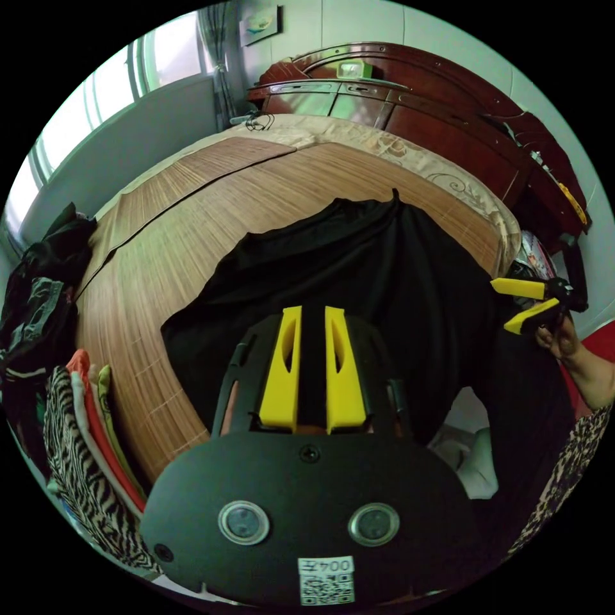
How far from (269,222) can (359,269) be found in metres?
0.227

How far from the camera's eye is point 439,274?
0.287 meters

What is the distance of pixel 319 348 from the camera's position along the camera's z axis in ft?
0.805

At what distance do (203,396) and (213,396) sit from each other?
0.018 m

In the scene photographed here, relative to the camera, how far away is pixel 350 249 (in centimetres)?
31.8

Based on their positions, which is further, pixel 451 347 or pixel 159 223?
pixel 159 223

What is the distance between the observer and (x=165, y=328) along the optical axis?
0.258 metres

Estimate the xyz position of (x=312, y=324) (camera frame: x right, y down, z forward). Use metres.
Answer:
(0.004, 0.016, 0.261)

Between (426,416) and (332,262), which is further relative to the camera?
(332,262)

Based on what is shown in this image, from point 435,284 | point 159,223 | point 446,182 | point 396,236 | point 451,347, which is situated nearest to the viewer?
point 451,347

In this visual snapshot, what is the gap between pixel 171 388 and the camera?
224 millimetres

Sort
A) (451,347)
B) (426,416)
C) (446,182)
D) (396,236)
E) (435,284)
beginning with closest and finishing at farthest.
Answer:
(426,416) < (451,347) < (435,284) < (396,236) < (446,182)

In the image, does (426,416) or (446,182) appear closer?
(426,416)

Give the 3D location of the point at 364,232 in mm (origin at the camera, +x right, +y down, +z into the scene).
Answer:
(111, -163, 335)

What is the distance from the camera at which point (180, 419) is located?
0.205 meters

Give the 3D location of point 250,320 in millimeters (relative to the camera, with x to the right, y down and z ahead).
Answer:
(-89, 10, 262)

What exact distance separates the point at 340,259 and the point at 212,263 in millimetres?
251

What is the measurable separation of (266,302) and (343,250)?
16.6cm

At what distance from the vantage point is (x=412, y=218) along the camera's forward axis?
0.347 m

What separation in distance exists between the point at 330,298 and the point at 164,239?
46.4 centimetres

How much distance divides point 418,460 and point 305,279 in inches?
10.87

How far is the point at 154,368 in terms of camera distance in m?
0.235

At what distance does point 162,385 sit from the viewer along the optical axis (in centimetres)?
22.5
